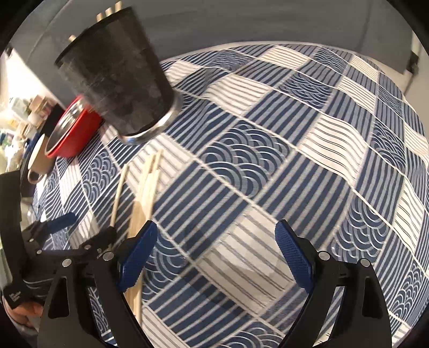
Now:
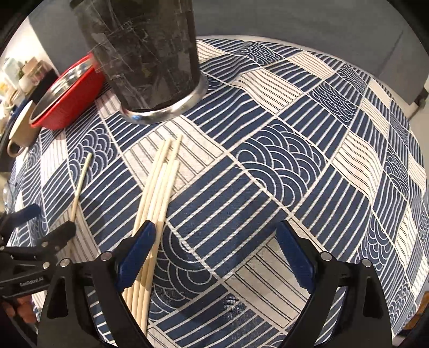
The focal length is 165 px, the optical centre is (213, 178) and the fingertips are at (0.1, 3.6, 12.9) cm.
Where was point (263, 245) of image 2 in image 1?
[227, 233]
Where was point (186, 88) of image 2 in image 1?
[161, 109]
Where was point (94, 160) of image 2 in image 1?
[101, 178]
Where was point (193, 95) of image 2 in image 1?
[172, 112]
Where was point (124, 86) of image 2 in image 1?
[113, 119]
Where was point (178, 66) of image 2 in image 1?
[149, 95]
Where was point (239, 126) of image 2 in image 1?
[205, 133]
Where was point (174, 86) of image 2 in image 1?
[150, 110]
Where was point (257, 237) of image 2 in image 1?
[222, 226]
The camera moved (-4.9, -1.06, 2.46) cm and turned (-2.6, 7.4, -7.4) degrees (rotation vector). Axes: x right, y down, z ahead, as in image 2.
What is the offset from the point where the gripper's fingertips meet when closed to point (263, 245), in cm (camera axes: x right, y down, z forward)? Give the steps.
Same point in image 1: (227, 233)
Lens distortion: small
Without the rotation = (227, 233) rotated by (2.6, -7.4, 7.4) degrees = (199, 225)
Shift in x = 199 − 263 = -64 px
Pixels from centre = 199 − 213 = -14 px
Depth = (focal length × move right − pixels from centre × move ahead) / shift = (165 × (-4.9) − (-14) × 2.46) / (-64) = (-808.5 − (-34.44)) / (-64) = -774.06 / (-64) = 12.1 cm
Right of the camera ≈ 4.0 cm
Down from the camera ≈ 5.4 cm
From the fingertips = (right, down, depth) − fingertips = (4.0, 5.4, 12.1) − (0.1, 3.6, 12.9) = (3.9, 1.8, -0.8) cm
Between the fingers? maybe
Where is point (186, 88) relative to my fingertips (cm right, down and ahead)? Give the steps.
Same point in image 1: (161, 109)
Lens distortion: too large to triangulate
Depth by eye ≈ 15.3 cm
Right of the camera ≈ -2.8 cm
Down from the camera ≈ -9.5 cm
From the fingertips = (right, down, depth) − fingertips = (-2.8, -9.5, 15.3) − (0.1, 3.6, 12.9) = (-2.9, -13.1, 2.4) cm
Between the fingers? no
